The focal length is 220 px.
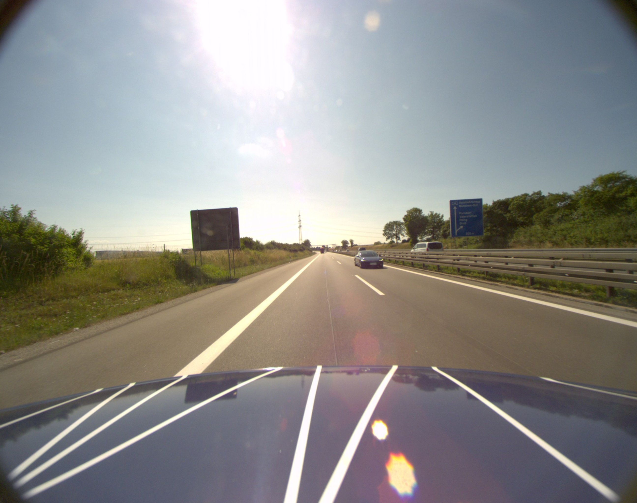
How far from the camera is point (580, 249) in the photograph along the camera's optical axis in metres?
17.4

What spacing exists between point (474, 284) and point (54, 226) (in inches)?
636

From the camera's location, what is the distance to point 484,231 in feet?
116

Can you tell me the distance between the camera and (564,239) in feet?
76.5

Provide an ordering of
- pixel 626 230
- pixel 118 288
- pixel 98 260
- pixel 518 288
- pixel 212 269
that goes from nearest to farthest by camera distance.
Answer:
pixel 518 288 → pixel 118 288 → pixel 98 260 → pixel 212 269 → pixel 626 230

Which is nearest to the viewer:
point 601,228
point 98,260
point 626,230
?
point 98,260

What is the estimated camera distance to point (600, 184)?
21.7m

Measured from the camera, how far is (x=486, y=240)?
111 feet

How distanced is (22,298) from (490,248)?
1620 inches

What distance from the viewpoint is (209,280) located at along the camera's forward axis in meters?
14.2

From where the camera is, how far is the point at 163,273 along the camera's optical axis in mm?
11635

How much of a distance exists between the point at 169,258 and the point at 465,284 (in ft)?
50.3

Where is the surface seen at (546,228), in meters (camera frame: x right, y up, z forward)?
(26.78, 3.07, 26.40)

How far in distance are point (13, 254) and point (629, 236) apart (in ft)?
118

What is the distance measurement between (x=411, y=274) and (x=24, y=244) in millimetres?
16608

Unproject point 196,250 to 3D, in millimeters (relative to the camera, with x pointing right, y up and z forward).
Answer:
(-8965, 229, 16248)

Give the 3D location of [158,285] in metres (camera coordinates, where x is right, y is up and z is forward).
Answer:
(-7.78, -1.52, 10.76)

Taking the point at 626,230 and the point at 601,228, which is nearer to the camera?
the point at 626,230

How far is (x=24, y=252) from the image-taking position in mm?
7252

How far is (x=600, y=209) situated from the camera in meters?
22.0

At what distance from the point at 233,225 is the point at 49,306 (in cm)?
1041

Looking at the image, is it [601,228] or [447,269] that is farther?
[601,228]

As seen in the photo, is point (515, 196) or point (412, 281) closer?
point (412, 281)
